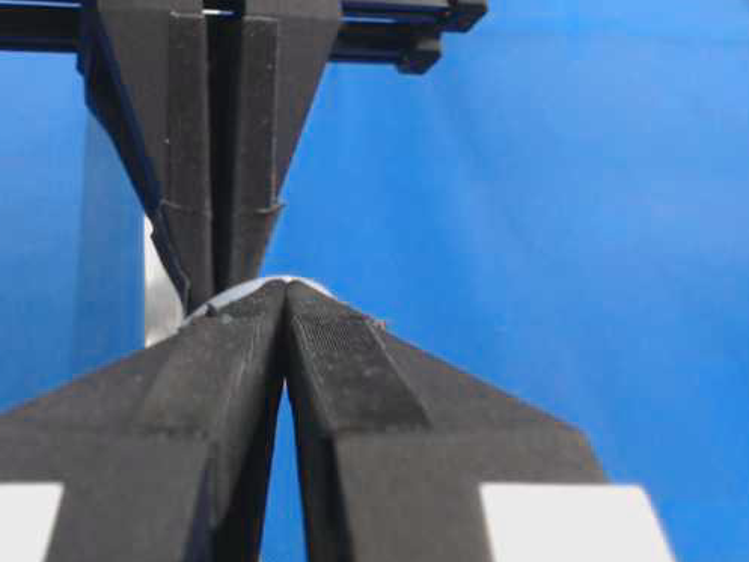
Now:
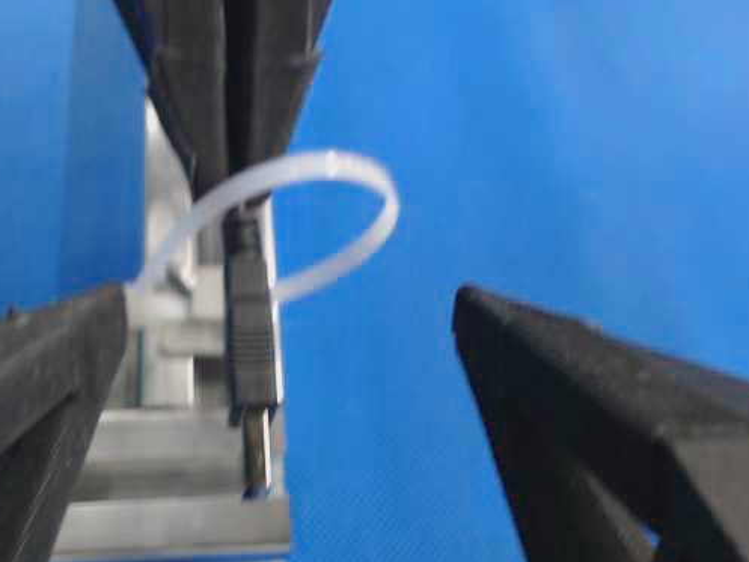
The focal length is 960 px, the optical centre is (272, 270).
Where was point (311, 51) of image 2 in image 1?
[274, 203]
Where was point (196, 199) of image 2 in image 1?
[188, 314]
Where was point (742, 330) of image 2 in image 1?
[631, 433]
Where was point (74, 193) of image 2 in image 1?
[83, 329]
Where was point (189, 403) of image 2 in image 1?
hidden
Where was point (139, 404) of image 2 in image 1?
hidden
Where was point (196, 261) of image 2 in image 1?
hidden
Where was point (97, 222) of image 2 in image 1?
[101, 351]
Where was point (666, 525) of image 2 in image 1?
on the gripper
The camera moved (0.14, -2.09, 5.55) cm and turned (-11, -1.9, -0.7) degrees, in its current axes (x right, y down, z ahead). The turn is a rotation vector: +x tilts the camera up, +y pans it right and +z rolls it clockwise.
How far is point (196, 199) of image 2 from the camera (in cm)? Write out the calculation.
In image 1: (188, 314)
Lens distortion: small
Without the rotation = (188, 314) rotated by (11, 1.9, 0.7) degrees = (220, 128)
Shift in y = 128 − 199 = -71 px
Pixels from centre = 128 − 270 = -142 px
Depth = (focal length × move down − pixels from centre × move ahead) ÷ shift = (960 × (-2.09) − (-142) × 5.55) ÷ (-71) = (-2006.4 − (-788.1)) ÷ (-71) = -1218.3 ÷ (-71) = 17.2 cm
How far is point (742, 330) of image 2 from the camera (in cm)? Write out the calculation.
In image 1: (631, 433)
Lens distortion: small
Without the rotation = (631, 433) rotated by (11, 1.9, 0.7) degrees = (661, 253)
Shift in x = 661 − 742 = -81 px
Pixels from centre = 661 − 272 = 389 px
Depth = (focal length × move right − pixels from centre × move ahead) ÷ shift = (960 × 0.14 − 389 × 5.55) ÷ (-81) = (134.4 − 2158.95) ÷ (-81) = -2024.55 ÷ (-81) = 25.0 cm
